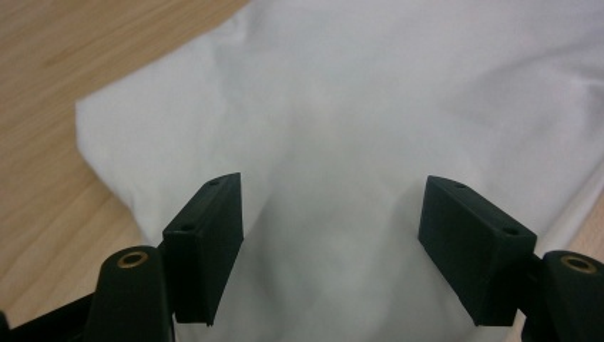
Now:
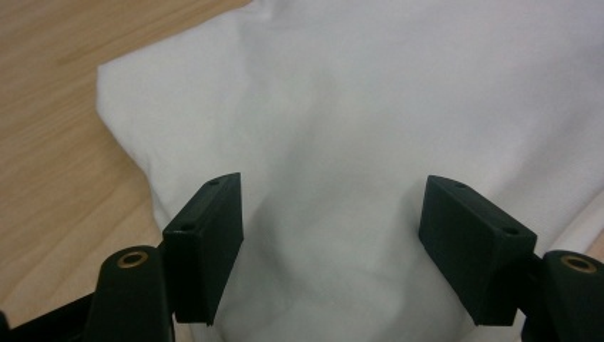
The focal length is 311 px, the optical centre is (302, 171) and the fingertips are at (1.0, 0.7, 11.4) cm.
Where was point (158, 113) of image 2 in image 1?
[129, 105]
